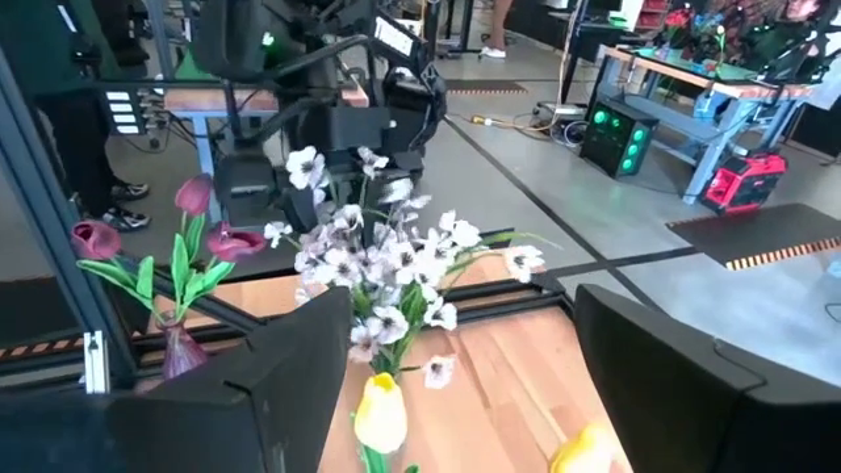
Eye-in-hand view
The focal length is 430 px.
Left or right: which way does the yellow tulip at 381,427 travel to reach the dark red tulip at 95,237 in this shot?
left
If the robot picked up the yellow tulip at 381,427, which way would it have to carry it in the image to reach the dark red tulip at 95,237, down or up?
up
